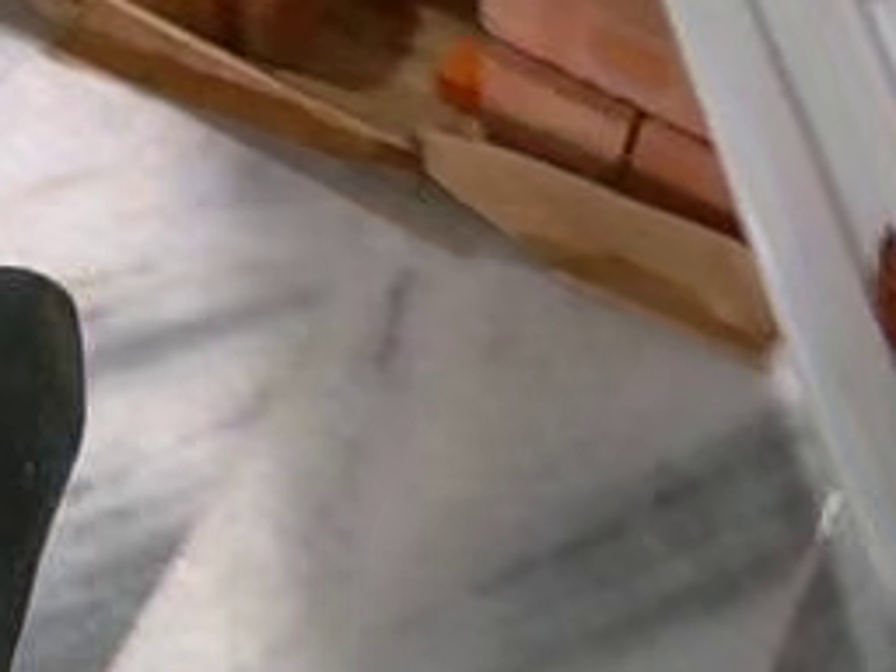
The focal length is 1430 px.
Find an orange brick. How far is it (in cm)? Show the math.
Pixel: (551, 117)
Edges: (483, 86), (624, 147)
Span in pixels = sqrt((624 - 483)^2 + (147 - 86)^2) = 154 px
True span: about 8.9 cm
Depth = focal length * true span / span in pixels = 1430 * 8.9 / 154 = 82.6 cm
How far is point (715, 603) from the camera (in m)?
0.780
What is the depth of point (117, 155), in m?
0.925
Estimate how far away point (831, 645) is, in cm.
76.9
